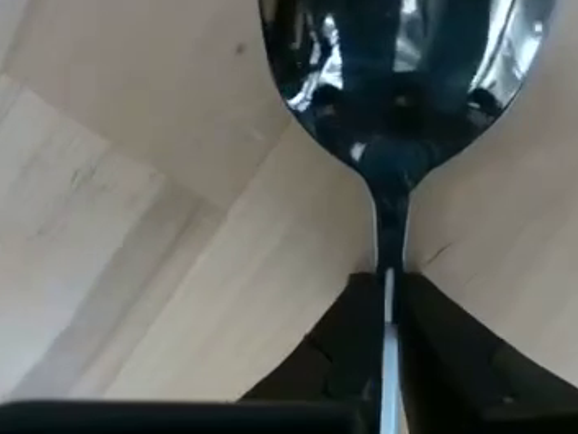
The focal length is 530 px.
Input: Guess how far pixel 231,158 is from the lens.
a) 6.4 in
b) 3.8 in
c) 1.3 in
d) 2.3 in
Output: b
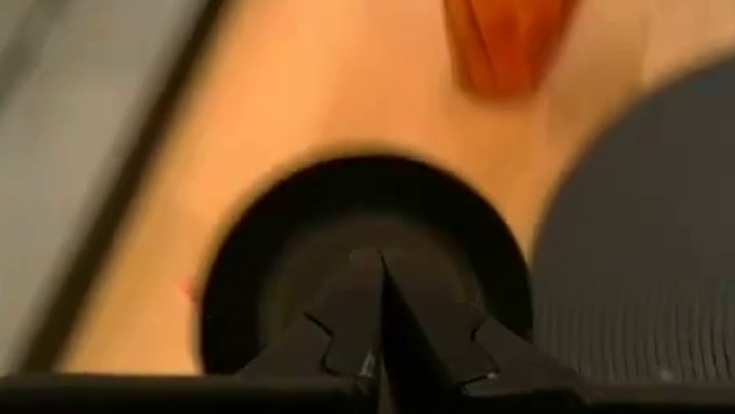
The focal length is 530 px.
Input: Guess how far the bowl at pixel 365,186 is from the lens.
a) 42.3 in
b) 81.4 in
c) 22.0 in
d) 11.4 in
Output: d
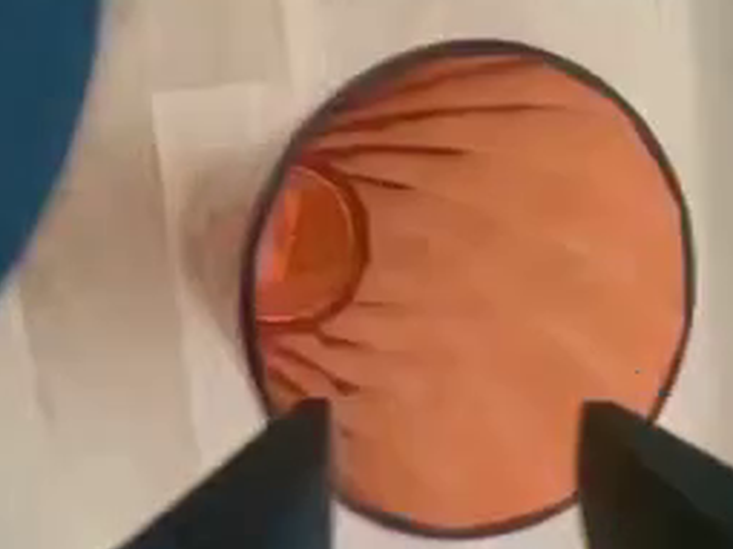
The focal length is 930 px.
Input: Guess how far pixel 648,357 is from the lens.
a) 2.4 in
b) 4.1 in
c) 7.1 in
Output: c
